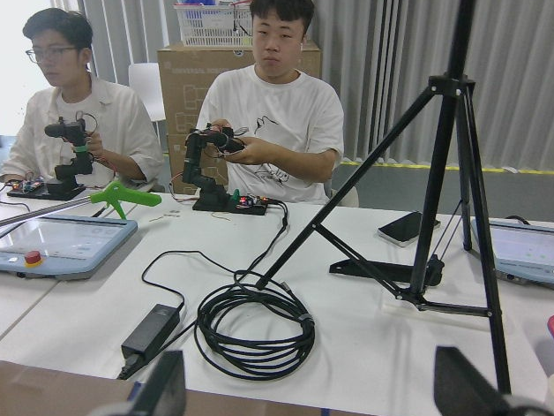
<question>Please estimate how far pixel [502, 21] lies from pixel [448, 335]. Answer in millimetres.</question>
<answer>2876 mm</answer>
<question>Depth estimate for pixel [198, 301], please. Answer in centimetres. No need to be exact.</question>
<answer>78 cm</answer>
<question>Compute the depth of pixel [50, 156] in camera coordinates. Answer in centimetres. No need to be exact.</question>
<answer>150 cm</answer>
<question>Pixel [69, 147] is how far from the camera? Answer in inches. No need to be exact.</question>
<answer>58 in</answer>
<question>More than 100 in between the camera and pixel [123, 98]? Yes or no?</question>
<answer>no</answer>
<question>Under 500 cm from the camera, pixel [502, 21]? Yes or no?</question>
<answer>yes</answer>
